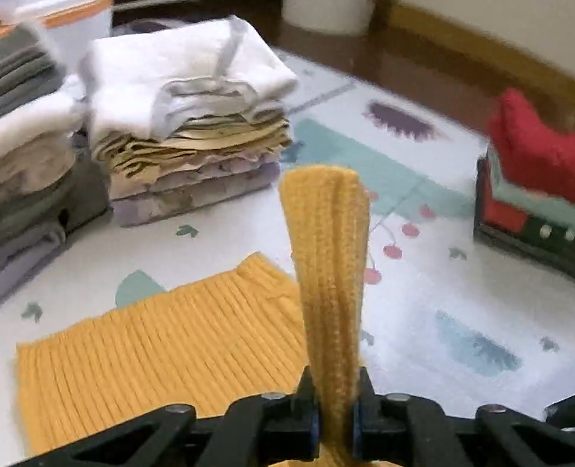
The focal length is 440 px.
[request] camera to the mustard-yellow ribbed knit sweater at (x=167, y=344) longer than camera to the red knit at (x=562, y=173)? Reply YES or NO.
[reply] NO.
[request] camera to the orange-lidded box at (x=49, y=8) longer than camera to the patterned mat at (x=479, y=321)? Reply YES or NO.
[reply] YES.
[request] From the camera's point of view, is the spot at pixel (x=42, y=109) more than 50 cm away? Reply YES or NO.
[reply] NO.
